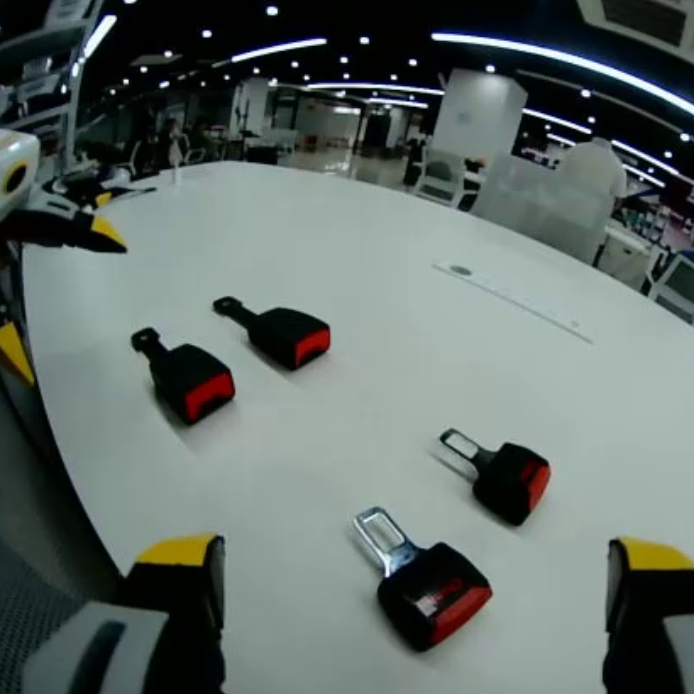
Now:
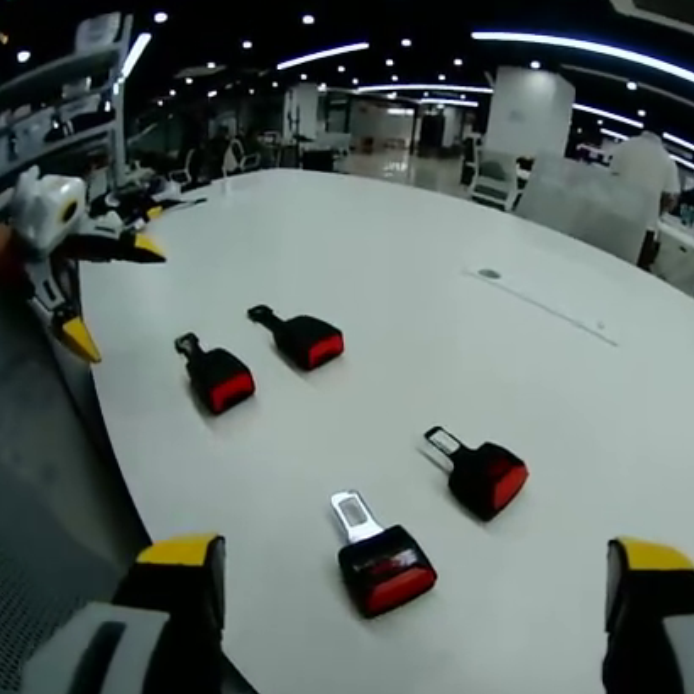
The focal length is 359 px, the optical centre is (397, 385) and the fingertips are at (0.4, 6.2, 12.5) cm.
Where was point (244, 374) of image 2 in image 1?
[223, 375]
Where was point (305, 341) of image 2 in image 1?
[289, 336]
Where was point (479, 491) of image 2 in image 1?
[510, 496]
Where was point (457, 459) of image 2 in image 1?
[479, 463]
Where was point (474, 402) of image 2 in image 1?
[472, 399]
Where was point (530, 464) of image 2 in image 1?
[550, 464]
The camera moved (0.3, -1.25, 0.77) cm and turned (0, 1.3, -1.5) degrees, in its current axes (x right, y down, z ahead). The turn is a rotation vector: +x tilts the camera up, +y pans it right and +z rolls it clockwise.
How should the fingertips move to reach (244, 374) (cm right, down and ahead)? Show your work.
Match in image 1: (223, 375)
Lens distortion: too large to triangulate
Depth by eye: about 30.3 cm
Right of the camera: about -13.7 cm
Down from the camera: about -1.0 cm
From the fingertips = (right, down, depth) - fingertips = (-13.7, -1.0, 30.3) - (0.4, 6.2, 12.5) = (-14.1, -7.2, 17.8) cm
Between the fingers? no
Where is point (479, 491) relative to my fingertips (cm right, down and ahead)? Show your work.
Match in image 1: (510, 496)
Lens distortion: too large to triangulate
Depth by eye: about 24.5 cm
Right of the camera: about 5.9 cm
Down from the camera: about 7.6 cm
From the fingertips = (right, down, depth) - fingertips = (5.9, 7.6, 24.5) - (0.4, 6.2, 12.5) = (5.5, 1.4, 12.0) cm
Between the fingers? no
